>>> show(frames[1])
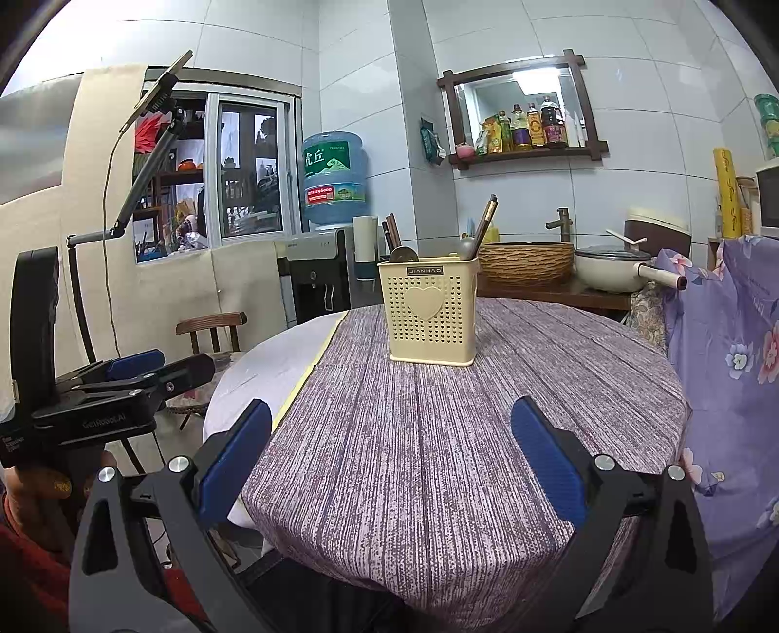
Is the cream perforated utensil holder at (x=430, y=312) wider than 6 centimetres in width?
yes

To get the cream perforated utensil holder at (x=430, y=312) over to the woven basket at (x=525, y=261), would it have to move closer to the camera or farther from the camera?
farther

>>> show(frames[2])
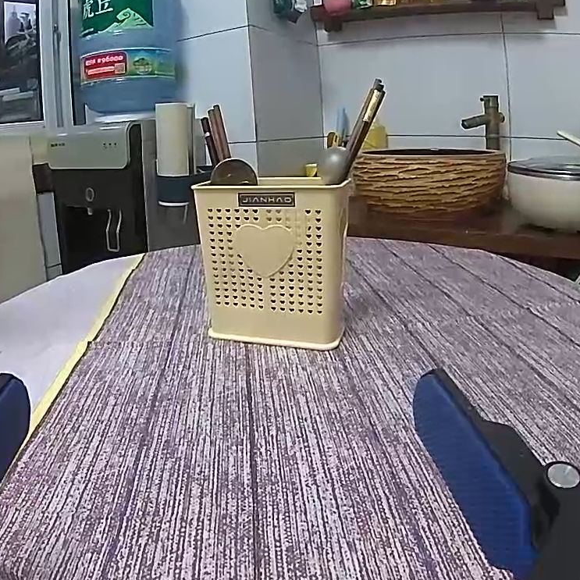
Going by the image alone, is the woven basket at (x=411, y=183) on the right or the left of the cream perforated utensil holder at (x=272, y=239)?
right

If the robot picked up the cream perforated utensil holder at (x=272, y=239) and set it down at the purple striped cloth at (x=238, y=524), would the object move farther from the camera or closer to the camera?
closer

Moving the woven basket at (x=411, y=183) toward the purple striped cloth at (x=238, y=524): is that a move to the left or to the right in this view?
left

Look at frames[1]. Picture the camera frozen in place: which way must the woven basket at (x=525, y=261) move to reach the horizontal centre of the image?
left

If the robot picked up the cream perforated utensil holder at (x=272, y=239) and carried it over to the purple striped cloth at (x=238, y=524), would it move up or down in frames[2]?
down

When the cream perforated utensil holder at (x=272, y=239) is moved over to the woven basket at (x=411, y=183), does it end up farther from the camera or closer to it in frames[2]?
farther

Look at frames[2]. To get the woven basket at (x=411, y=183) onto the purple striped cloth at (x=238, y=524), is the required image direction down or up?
down

